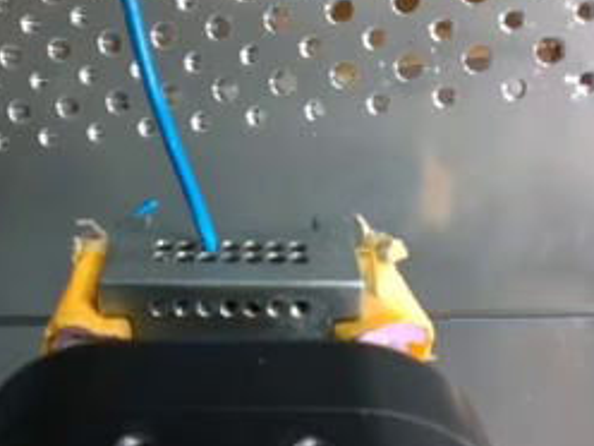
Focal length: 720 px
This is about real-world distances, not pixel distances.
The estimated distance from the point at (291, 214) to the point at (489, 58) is 8 centimeters.
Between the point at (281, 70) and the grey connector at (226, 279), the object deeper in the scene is the point at (281, 70).
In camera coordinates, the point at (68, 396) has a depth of 8 centimeters.
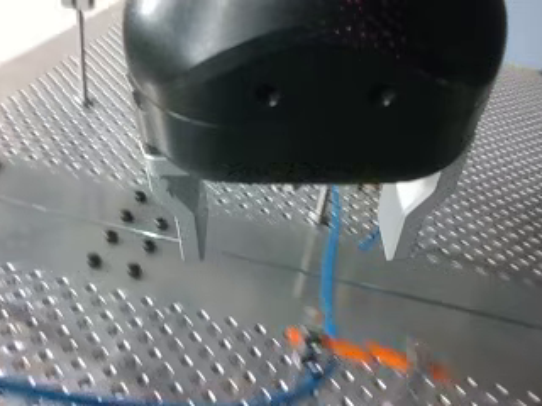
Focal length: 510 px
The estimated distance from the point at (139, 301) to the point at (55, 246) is 9 centimeters.
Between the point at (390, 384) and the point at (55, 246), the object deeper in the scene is the point at (55, 246).
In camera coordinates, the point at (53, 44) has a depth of 71 centimeters.
